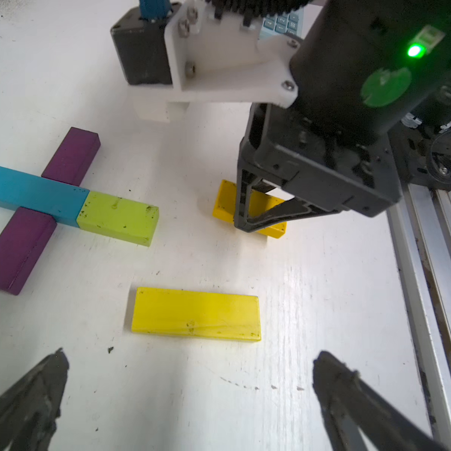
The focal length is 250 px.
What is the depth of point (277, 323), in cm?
19.3
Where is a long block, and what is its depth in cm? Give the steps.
Position in the image: (114, 217)
Endpoints: (81, 208), (155, 227)
Apparent size = √((155 − 81)² + (227 − 208)²) = 76 px
True size ≈ 6.2 cm
Distance from the camera = focal length × true size / apparent size = 250 × 6.2 / 76 = 20.4 cm
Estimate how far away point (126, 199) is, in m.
0.214
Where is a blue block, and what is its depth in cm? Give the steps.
Position in the image: (6, 188)
Endpoints: (26, 208), (35, 176)
Apparent size = √((35 − 26)² + (208 − 176)²) = 33 px
True size ≈ 2.8 cm
Distance from the camera = focal length × true size / apparent size = 250 × 2.8 / 33 = 21.2 cm
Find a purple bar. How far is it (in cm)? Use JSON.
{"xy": [9, 262], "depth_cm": 18.4}
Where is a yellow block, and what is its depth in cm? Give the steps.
Position in the image: (169, 312)
Endpoints: (134, 309), (259, 319)
Apparent size = √((259 − 134)² + (319 − 309)²) = 125 px
True size ≈ 8.9 cm
Distance from the camera = focal length × true size / apparent size = 250 × 8.9 / 125 = 17.8 cm
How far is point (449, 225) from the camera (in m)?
0.248
